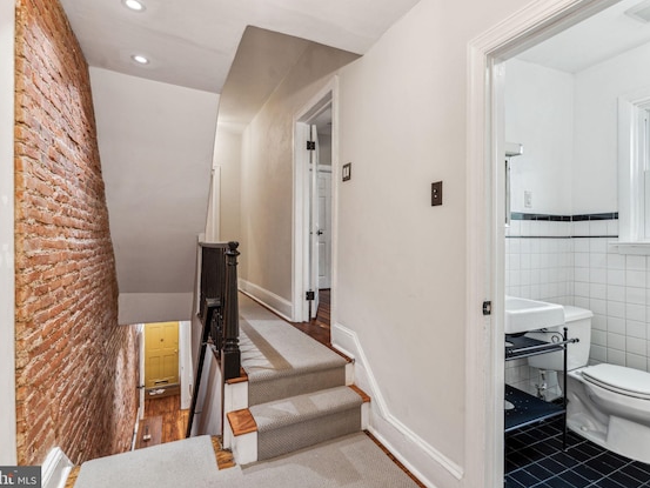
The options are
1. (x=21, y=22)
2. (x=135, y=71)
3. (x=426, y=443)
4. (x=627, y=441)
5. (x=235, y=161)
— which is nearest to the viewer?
(x=21, y=22)

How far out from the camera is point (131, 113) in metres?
2.73

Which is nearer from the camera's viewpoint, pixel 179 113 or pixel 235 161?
pixel 179 113

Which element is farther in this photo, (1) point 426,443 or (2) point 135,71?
(2) point 135,71

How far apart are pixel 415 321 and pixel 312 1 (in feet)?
5.63

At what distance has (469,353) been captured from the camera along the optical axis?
148 cm

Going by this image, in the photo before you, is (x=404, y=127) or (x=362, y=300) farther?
(x=362, y=300)

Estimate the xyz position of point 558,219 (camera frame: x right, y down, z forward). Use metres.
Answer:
(2.00, -0.21, 2.93)

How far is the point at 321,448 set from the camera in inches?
80.3

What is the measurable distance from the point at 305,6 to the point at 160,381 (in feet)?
24.6

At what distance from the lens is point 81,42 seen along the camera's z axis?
217cm

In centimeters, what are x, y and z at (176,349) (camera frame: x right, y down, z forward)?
(-313, 224, 758)

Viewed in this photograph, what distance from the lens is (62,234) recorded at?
6.37ft

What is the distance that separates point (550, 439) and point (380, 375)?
1293 mm

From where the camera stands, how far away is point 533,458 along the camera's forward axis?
6.95ft

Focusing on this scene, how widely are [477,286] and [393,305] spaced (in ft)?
2.09

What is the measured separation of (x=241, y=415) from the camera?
2030mm

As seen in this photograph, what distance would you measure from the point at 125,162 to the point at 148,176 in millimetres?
207

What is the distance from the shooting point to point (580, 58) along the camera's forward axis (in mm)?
2696

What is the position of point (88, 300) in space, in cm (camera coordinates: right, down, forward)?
(-172, 41, 262)

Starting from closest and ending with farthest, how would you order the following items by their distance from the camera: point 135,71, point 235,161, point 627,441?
point 627,441 < point 135,71 < point 235,161

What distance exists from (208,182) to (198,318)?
1.55 metres

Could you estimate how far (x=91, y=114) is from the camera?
260cm
